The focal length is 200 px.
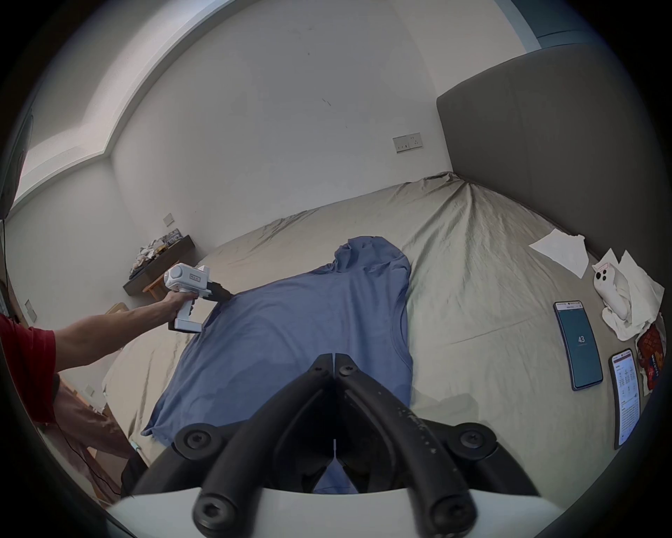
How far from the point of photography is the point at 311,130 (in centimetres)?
103.3

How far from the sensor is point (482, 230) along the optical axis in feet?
1.484

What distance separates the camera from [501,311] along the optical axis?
0.832 ft

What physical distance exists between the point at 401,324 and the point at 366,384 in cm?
26.5

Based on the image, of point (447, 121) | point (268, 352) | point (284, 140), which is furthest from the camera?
point (284, 140)

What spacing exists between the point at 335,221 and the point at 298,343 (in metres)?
0.679

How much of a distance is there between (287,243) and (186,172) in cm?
127.6

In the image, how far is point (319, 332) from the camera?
37.4 cm

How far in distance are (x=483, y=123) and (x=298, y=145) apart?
103.9 cm

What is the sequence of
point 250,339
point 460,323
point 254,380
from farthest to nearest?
point 250,339 → point 254,380 → point 460,323

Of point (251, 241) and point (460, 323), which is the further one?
point (251, 241)

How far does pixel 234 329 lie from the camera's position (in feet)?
1.527

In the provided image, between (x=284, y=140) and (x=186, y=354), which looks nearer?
(x=186, y=354)

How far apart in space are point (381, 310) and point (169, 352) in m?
0.687

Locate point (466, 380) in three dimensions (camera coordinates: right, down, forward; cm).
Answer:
(17.4, 14.8, 20.2)

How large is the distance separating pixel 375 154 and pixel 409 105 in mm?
397

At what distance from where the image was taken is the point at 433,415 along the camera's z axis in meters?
0.185

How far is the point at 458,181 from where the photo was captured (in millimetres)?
868

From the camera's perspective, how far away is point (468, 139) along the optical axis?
65.5 cm

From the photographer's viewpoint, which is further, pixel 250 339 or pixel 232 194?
pixel 232 194

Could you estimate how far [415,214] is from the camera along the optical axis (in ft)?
2.247

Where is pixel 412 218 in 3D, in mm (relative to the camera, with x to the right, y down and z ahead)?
(273, -183, 663)

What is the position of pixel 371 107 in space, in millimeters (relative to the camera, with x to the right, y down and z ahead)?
(211, -964, 909)
